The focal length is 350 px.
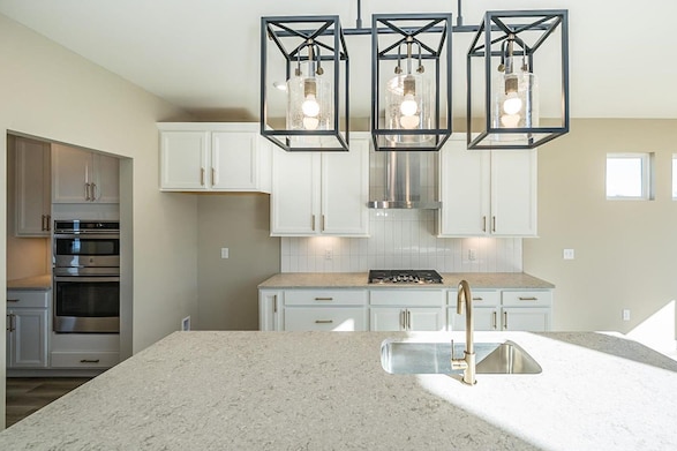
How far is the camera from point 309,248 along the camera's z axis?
12.6 ft

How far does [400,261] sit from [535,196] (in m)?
1.48

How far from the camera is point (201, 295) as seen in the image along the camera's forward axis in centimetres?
396

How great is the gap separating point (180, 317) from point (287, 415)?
3.08 meters

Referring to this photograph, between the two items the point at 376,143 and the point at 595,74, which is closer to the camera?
the point at 376,143

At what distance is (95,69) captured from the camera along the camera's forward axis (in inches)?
102

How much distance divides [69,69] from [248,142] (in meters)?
1.39

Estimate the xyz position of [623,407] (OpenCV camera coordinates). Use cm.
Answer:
(84, 54, 101)

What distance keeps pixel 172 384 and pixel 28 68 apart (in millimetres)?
2120

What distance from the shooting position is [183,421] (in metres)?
0.98

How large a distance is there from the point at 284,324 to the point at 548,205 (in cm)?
303

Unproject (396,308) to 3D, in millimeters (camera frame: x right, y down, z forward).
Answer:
(527, 754, 3152)

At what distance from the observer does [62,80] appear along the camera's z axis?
2.33 meters

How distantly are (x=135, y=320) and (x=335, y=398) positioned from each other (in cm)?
260

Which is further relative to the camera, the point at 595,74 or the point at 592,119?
the point at 592,119

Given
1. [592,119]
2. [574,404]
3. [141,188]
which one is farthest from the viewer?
[592,119]

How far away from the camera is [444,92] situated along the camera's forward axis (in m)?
2.91

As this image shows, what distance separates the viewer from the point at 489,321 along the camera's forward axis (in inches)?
122

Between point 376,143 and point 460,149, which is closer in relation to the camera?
point 376,143

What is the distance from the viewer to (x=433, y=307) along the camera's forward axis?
3.13 m

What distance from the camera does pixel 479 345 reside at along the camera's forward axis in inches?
61.6

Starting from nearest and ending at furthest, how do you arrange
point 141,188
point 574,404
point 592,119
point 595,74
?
point 574,404, point 595,74, point 141,188, point 592,119

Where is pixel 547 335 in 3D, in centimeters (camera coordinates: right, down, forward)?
(101, 53, 165)
